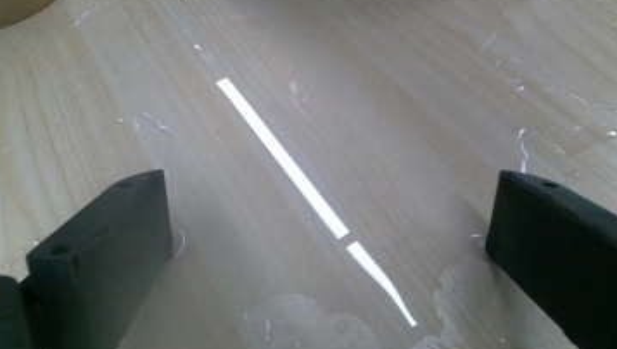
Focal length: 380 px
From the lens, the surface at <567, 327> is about 6.6 cm away.
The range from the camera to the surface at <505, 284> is 9.9 cm.
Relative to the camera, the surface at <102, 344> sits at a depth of 6.0 cm.
